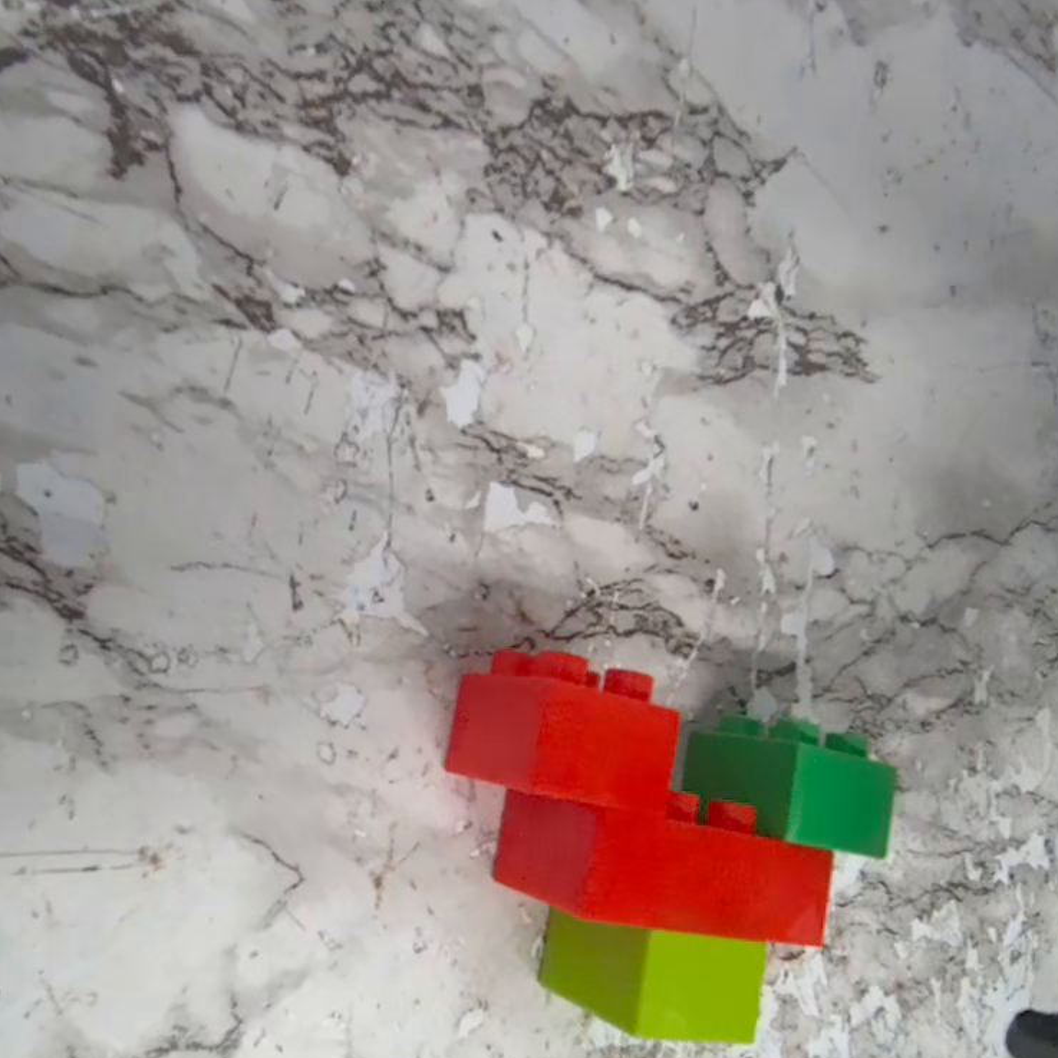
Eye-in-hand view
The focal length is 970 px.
**Question:** Check whether the width of the lime green brick at x=671, y=986 is under 3 cm.
a. Yes
b. No
**Answer:** a.

**Question:** longest dimension the lime green brick at x=671, y=986
a. 3 cm
b. 6 cm
c. 4 cm
d. 10 cm
**Answer:** c.

